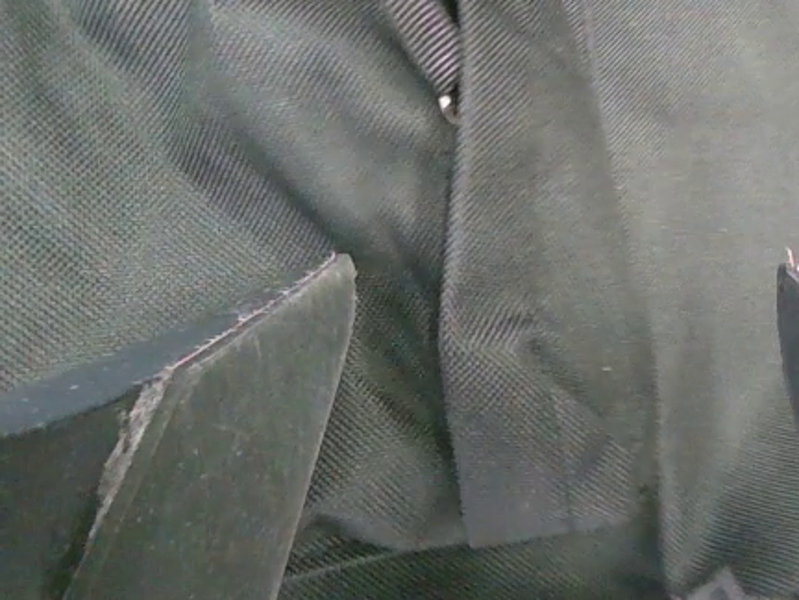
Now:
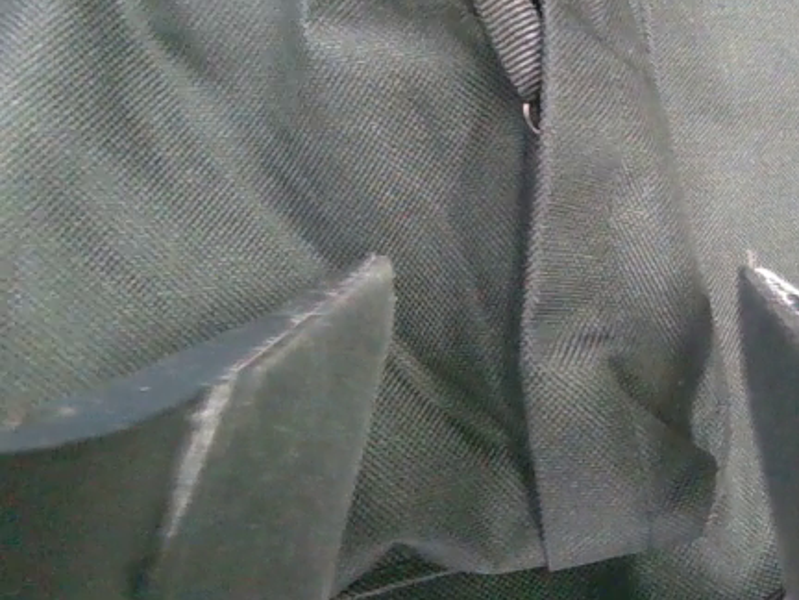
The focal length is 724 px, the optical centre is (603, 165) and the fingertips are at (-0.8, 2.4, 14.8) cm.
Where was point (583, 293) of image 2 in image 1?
[507, 277]
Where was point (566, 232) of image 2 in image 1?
[488, 214]
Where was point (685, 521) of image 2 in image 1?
[607, 505]
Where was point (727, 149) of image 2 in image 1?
[666, 147]
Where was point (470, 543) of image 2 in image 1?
[390, 519]
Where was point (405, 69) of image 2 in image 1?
[317, 53]
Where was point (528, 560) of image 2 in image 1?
[448, 536]
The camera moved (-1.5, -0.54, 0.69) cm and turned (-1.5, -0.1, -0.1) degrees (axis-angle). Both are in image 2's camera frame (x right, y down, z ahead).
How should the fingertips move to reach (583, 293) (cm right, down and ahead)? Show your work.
In image 1: (507, 277)
Lens distortion: small
With the camera's turn undone = (507, 277) rotated by (1.5, 0.1, 0.1) degrees = (508, 257)
Disparity in x = 508 - 583 = -75 px
Pixels from centre = 508 - 603 = -95 px
Depth = (focal length * move right - pixels from centre * move ahead) / disparity = (724 * (-1.5) - (-95) * 0.69) / (-75) = (-1086 - (-65.55)) / (-75) = -1020.45 / (-75) = 13.6 cm
Right of the camera = (x - centre x) * depth / focal length = (583 - 603) * 13.6 / 724 = -0.4 cm
Down from the camera = (y - centre y) * depth / focal length = (293 - 165) * 13.6 / 724 = 2.4 cm
Offset = (right, down, depth) - fingertips = (-0.4, 2.4, 13.6) - (-0.8, 2.4, 14.8) = (0.4, 0.0, -1.2) cm
Between the fingers? yes
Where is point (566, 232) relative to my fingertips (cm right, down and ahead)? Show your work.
In image 1: (488, 214)
Lens distortion: small
With the camera's turn undone = (488, 214) rotated by (1.5, 0.1, 0.1) degrees = (489, 195)
Disparity in x = 489 - 566 = -77 px
Pixels from centre = 489 - 603 = -114 px
Depth = (focal length * move right - pixels from centre * move ahead) / disparity = (724 * (-1.5) - (-114) * 0.69) / (-77) = (-1086 - (-78.66)) / (-77) = -1007.34 / (-77) = 13.1 cm
Right of the camera = (x - centre x) * depth / focal length = (566 - 603) * 13.1 / 724 = -0.7 cm
Down from the camera = (y - centre y) * depth / focal length = (232 - 165) * 13.1 / 724 = 1.2 cm
Offset = (right, down, depth) - fingertips = (-0.7, 1.2, 13.1) - (-0.8, 2.4, 14.8) = (0.1, -1.2, -1.7) cm
Between the fingers? no
